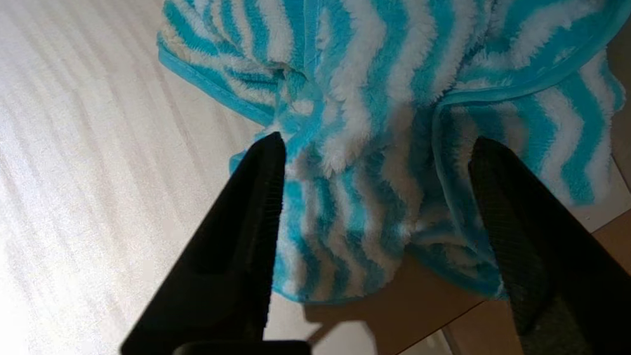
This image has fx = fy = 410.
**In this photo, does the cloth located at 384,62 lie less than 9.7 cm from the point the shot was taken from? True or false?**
false

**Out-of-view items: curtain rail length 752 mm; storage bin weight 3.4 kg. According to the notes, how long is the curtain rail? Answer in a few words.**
752 mm

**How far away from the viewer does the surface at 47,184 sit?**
23.4 cm

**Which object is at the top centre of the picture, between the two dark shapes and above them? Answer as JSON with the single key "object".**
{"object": "cloth"}

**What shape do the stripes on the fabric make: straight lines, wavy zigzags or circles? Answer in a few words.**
Wavy zigzags

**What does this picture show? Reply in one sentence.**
A striped, fluffy cloth lies crumpled over the edge of a pale surface, between the two dark fingers of a gripper.

